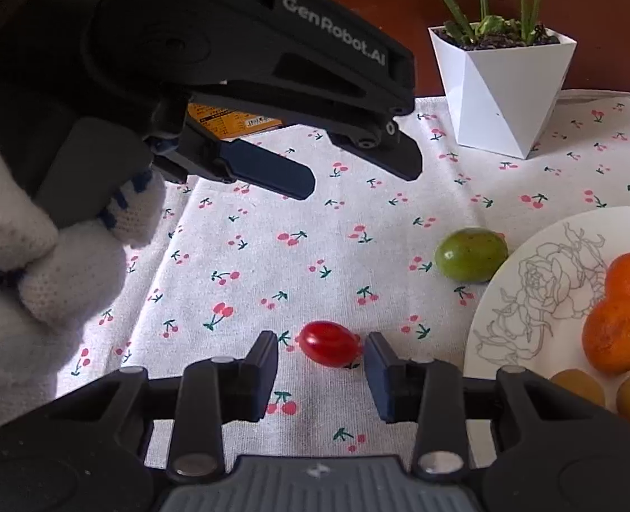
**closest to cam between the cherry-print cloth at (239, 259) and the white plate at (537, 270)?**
white plate

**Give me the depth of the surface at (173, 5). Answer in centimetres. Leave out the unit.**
7.1

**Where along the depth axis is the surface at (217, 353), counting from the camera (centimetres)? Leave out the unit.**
20.0

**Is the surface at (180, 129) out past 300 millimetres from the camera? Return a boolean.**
False

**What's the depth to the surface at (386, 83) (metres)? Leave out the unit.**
0.102

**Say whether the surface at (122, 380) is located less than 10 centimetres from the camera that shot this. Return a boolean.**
True

